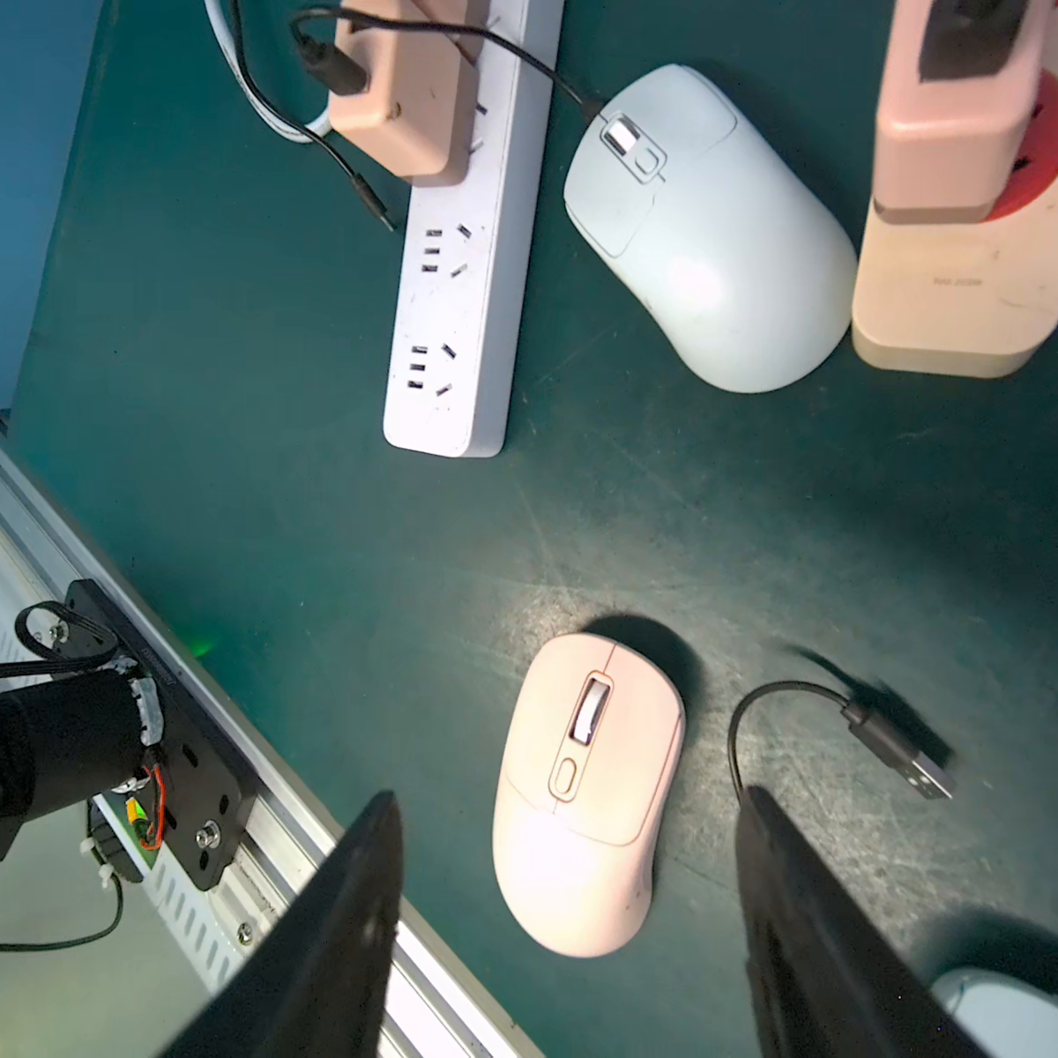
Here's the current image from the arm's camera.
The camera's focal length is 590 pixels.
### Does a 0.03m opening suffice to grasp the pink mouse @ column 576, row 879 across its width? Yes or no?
no

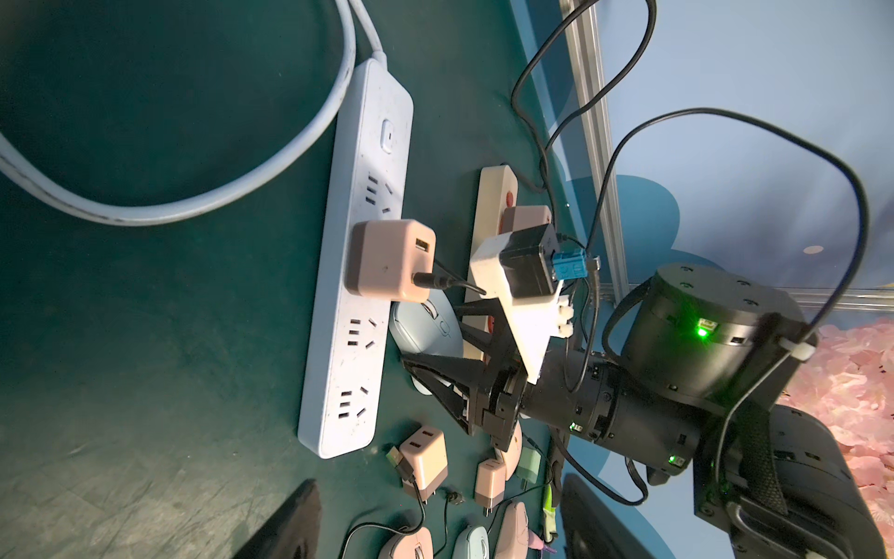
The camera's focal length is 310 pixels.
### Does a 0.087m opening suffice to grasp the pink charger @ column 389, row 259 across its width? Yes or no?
yes

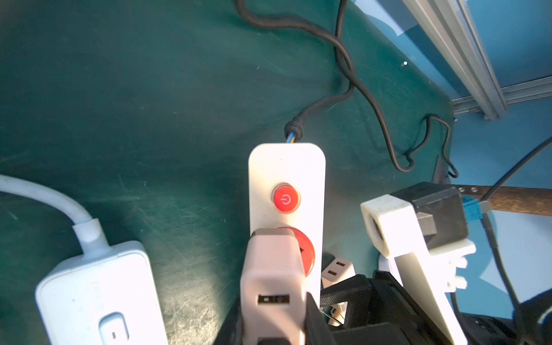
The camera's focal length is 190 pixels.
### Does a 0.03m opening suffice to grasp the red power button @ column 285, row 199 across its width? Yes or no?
yes

